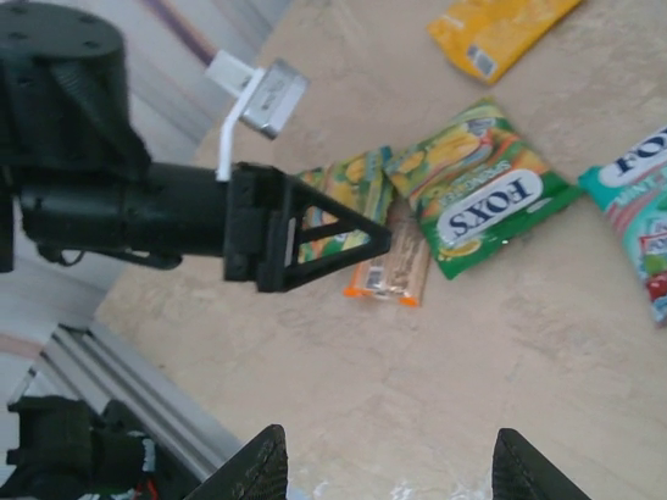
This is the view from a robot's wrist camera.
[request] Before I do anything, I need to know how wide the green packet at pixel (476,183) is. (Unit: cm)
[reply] I'd say 12.1 centimetres.
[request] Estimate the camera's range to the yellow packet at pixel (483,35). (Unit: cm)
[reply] 52.0 centimetres.
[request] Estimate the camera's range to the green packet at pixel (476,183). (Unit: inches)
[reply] Its depth is about 17.2 inches.
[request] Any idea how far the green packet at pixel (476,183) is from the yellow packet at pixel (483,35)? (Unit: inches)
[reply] roughly 7.9 inches
